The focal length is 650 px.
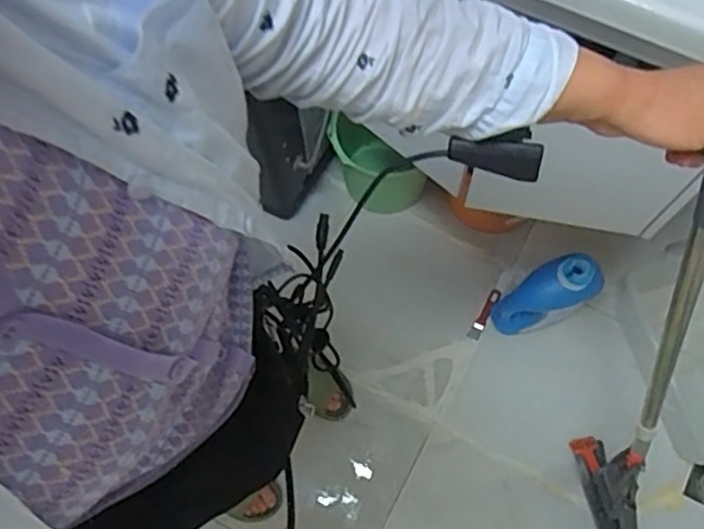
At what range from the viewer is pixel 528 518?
4.522ft

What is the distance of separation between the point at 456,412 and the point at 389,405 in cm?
14.8

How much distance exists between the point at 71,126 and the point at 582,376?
55.70 inches

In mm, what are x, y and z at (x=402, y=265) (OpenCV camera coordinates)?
(124, 3, 1595)

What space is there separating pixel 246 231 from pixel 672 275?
4.189ft

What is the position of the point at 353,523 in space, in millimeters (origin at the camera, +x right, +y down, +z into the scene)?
(3, 559, 1410)

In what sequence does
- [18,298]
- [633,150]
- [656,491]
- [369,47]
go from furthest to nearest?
[656,491] > [633,150] > [369,47] > [18,298]

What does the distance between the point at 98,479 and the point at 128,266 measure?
0.355 feet

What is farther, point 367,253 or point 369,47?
point 367,253

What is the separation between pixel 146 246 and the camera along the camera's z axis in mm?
312

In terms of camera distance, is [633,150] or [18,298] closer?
[18,298]

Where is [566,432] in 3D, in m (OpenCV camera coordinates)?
(0.471, 0.369, 1.438)

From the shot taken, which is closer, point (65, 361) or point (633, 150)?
point (65, 361)

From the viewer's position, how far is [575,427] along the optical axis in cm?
144.3

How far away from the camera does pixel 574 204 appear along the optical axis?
3.286 ft

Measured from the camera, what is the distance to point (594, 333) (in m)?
1.52

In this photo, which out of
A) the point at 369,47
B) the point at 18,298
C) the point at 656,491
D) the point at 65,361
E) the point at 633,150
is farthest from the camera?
the point at 656,491

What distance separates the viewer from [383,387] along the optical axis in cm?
147.3

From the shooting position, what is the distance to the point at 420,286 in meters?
1.58

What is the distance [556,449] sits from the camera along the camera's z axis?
4.661 feet

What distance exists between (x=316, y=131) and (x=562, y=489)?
35.89 inches

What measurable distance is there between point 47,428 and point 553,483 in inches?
50.72

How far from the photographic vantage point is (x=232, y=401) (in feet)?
1.74
